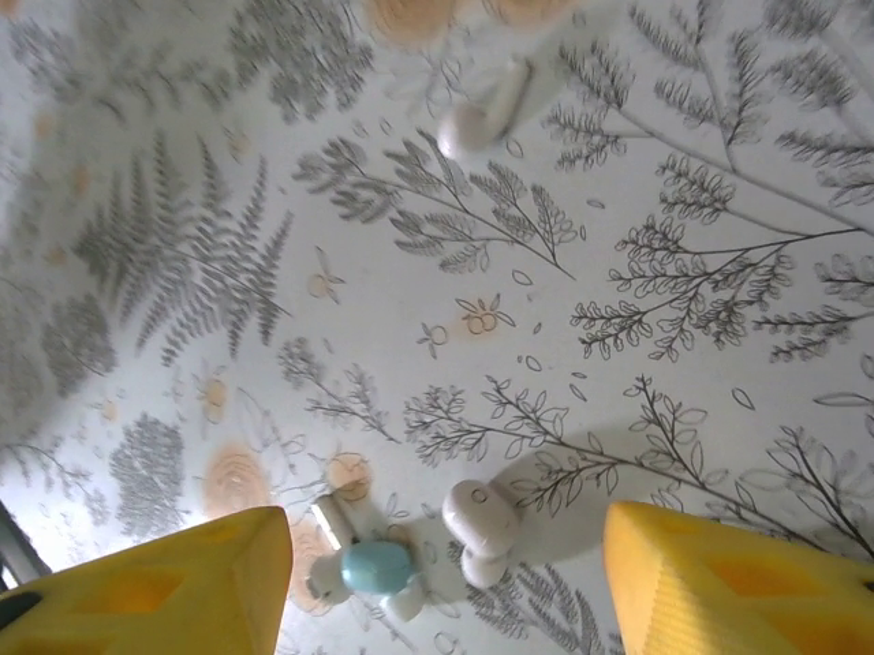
the white earbud at (481,526) observed depth: 5.4in
camera depth of the pale-blue earbud at (376,566): 6.1in
width of the white earbud at (481,526): 0.7in
physical length of the white earbud at (481,526): 1.1in
